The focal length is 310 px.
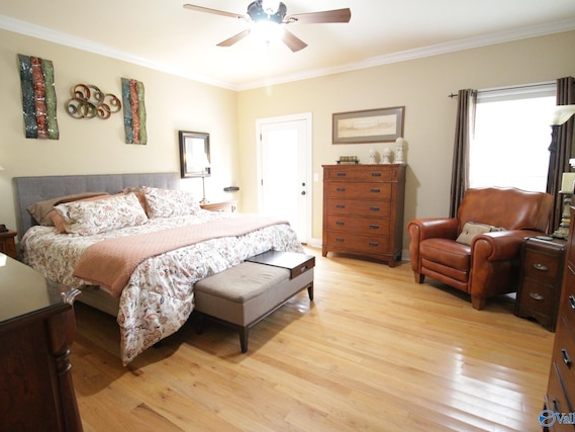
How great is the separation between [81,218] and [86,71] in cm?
183

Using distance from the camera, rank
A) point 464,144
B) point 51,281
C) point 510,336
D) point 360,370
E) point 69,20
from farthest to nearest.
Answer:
point 464,144 > point 69,20 > point 510,336 > point 360,370 > point 51,281

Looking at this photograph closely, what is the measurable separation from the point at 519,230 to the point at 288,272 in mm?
2371

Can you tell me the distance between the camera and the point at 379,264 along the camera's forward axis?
421 cm

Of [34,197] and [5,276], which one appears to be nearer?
[5,276]

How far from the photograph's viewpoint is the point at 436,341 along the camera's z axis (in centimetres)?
239

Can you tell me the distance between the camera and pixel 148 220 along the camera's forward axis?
3.42 meters

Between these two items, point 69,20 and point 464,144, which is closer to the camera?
point 69,20

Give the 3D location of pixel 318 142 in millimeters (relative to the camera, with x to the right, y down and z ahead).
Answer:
(477, -1141, 4879)

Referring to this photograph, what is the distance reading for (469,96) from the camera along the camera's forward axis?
12.0ft

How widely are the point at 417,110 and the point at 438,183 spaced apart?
970 mm

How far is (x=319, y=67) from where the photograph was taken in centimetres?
457

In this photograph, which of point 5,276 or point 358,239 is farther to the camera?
point 358,239

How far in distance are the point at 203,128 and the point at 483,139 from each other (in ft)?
12.7

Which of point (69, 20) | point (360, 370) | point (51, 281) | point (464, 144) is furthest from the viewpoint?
point (464, 144)

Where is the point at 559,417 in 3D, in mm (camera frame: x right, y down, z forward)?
(1098, 814, 1311)

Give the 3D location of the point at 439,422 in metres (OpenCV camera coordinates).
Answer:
(0.78, 1.06, 1.65)

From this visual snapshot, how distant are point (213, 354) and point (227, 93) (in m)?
4.43

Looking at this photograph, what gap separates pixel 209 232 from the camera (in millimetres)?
2782

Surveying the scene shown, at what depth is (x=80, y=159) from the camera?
11.5ft

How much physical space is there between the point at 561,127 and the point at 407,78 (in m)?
1.73

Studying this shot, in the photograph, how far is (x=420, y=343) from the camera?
2366 mm

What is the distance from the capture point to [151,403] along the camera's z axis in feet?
5.77
